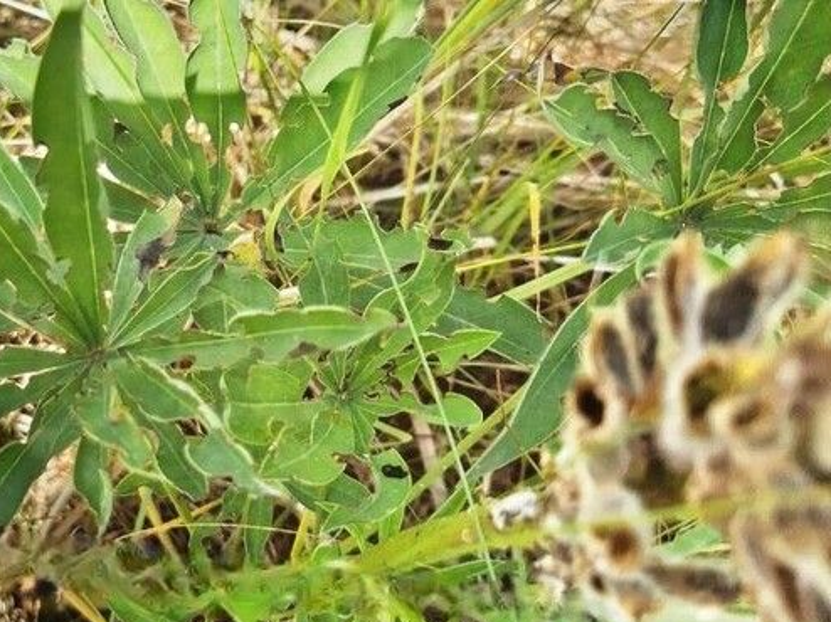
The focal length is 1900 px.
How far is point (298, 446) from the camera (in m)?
0.499
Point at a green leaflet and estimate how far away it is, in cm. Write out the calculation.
Location: (547, 384)
Opposite edges: (478, 478), (629, 266)
Span in pixels = sqrt((629 - 478)**2 + (478 - 266)**2) = 260 px
Real span ~ 7.0 cm
Distance = focal length * real span / span in pixels = 1900 * 7.0 / 260 = 51.2 cm
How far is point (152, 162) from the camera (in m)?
0.514
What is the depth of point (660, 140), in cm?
52.7
